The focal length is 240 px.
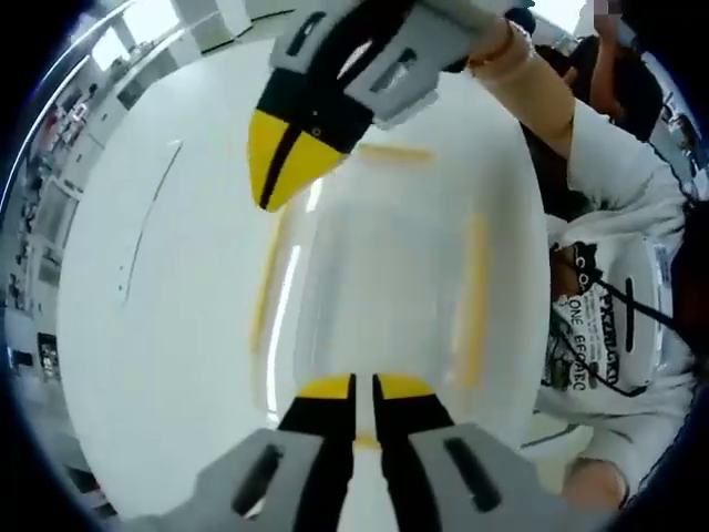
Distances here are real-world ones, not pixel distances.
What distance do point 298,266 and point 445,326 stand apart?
151 mm

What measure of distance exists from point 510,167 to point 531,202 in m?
0.05

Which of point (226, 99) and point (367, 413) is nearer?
point (367, 413)

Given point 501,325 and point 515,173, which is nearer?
point 501,325

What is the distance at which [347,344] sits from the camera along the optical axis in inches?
7.97

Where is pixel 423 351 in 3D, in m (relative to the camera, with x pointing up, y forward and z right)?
(-0.078, 0.198, 0.057)

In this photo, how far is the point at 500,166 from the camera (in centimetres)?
24.6

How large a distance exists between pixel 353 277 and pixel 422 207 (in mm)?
101

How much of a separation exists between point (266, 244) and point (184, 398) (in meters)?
0.22

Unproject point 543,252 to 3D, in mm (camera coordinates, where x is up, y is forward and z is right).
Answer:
(16, 217, 218)

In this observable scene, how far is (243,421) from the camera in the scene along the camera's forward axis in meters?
0.18

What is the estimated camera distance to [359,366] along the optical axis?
7.76 inches

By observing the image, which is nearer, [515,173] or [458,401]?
[458,401]

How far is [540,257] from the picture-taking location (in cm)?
21.5

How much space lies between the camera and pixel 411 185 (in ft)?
0.79

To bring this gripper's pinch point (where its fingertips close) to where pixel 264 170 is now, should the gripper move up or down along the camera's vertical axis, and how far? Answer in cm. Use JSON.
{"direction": "up", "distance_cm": 9.7}

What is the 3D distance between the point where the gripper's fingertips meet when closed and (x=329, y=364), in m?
0.09

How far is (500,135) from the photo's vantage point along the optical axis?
0.26 meters

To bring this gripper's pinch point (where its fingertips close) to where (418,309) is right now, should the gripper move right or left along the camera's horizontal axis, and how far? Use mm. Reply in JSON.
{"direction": "right", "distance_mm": 55}

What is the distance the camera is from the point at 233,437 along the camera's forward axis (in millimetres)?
177

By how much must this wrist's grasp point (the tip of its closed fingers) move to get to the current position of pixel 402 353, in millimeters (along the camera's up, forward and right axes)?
(-28, 74, 40)

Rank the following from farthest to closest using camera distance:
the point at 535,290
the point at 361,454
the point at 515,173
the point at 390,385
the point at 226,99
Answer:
the point at 226,99
the point at 515,173
the point at 535,290
the point at 361,454
the point at 390,385

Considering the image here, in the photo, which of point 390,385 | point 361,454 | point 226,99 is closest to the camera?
point 390,385

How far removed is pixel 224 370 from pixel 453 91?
0.51 m

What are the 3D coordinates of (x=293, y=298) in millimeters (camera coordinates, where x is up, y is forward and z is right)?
(-31, 214, -64)

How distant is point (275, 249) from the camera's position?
22.7 centimetres

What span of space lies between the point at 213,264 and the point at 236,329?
7.9 centimetres
